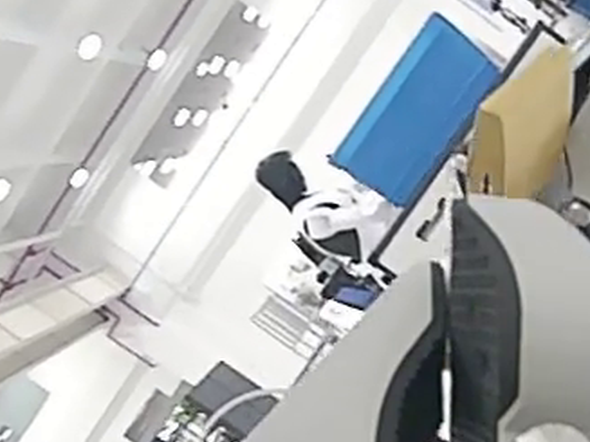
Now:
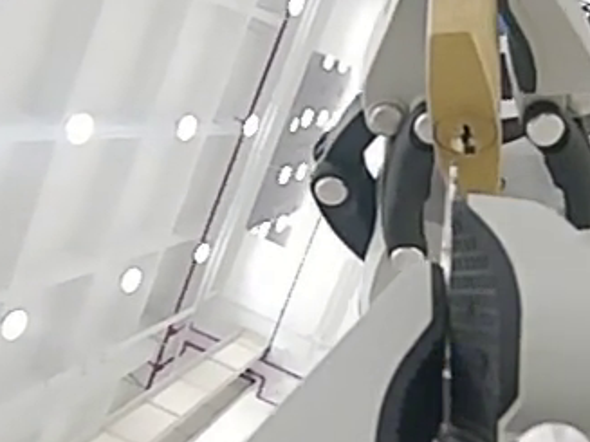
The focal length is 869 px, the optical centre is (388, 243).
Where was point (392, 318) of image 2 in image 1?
moved
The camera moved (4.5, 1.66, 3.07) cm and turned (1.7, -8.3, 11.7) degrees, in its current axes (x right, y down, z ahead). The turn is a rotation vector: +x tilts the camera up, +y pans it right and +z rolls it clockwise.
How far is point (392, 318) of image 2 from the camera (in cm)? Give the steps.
Same point in image 1: it moved, so can't triangulate
Depth ≈ 13.1 cm
